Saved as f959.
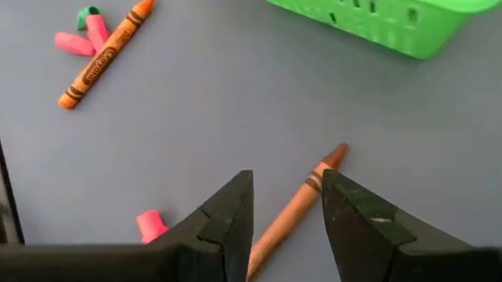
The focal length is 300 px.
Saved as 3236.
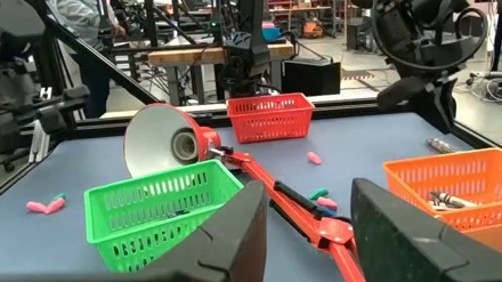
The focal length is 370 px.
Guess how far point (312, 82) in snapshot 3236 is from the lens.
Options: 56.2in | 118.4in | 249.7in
118.4in
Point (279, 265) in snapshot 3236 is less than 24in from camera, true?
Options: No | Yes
Yes
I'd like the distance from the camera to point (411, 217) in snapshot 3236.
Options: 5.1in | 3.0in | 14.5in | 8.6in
3.0in
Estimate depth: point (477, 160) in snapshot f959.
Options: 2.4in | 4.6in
4.6in
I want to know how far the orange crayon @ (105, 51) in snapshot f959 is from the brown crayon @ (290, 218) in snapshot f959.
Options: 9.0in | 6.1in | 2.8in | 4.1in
6.1in
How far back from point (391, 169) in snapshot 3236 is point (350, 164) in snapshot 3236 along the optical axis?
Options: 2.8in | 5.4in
5.4in
